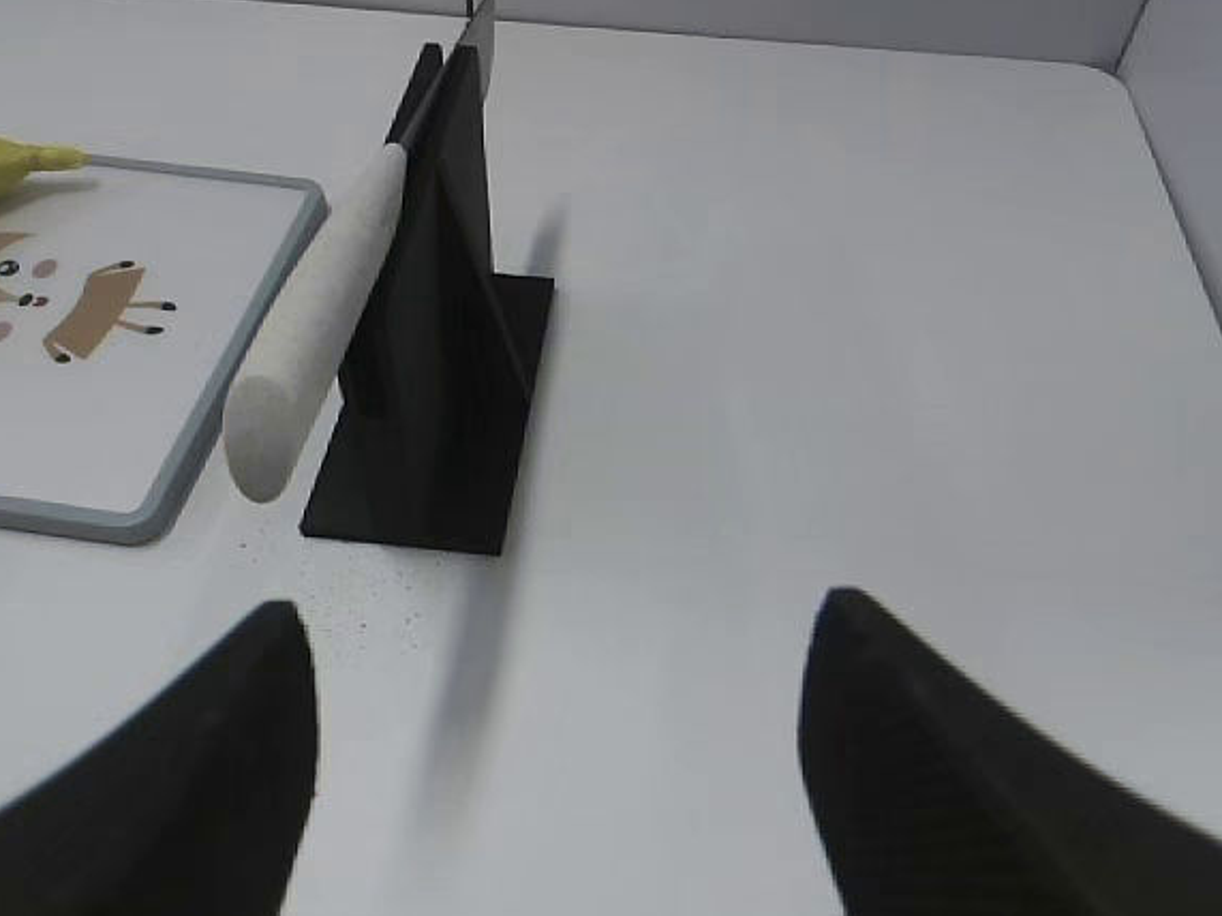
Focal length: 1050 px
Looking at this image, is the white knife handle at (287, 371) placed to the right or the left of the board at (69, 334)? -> right
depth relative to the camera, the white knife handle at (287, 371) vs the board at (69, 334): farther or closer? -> closer
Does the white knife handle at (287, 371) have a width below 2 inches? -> Yes
